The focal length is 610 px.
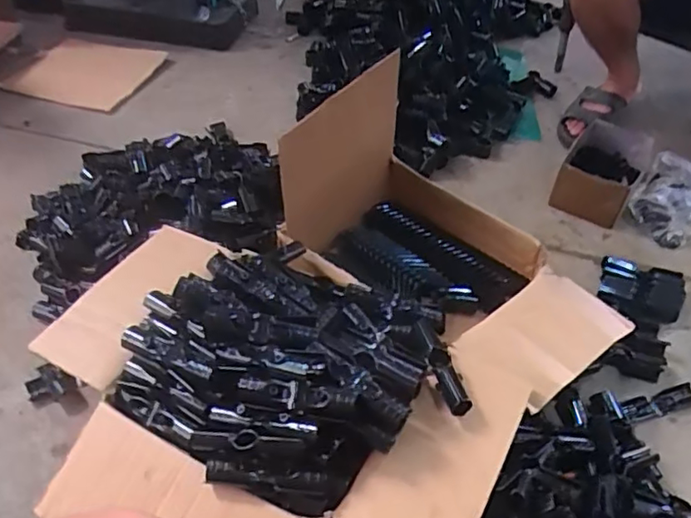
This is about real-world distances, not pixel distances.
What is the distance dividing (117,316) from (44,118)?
0.715m

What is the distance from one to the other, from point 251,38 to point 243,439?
51.42 inches

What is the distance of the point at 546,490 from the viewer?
673mm

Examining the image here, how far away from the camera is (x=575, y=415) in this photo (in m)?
0.799

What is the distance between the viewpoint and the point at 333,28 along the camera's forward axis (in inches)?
59.86

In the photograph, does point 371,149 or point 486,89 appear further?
point 486,89

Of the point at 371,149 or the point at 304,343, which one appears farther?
the point at 371,149

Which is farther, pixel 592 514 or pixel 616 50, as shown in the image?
pixel 616 50

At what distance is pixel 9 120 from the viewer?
1328 mm

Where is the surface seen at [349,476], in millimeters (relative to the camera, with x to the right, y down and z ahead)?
(5, 236, 657)

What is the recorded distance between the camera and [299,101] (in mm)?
1362

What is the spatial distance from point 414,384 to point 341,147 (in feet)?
1.453

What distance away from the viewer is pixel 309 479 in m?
0.636

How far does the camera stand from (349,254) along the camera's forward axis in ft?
3.379

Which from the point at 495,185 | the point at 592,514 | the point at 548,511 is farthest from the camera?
the point at 495,185

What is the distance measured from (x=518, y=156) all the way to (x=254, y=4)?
0.817 m

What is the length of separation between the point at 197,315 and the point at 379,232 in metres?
0.430

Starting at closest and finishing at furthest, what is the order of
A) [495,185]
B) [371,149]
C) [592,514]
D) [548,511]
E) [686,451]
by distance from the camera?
[548,511] → [592,514] → [686,451] → [371,149] → [495,185]

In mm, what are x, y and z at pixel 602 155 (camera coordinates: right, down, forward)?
(525, -211, 1232)

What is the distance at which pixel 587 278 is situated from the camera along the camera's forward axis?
1065mm

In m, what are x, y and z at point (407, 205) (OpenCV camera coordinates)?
(0.111, -0.094, 1.076)

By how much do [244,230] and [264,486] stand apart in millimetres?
491

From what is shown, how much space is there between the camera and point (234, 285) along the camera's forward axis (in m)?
0.771
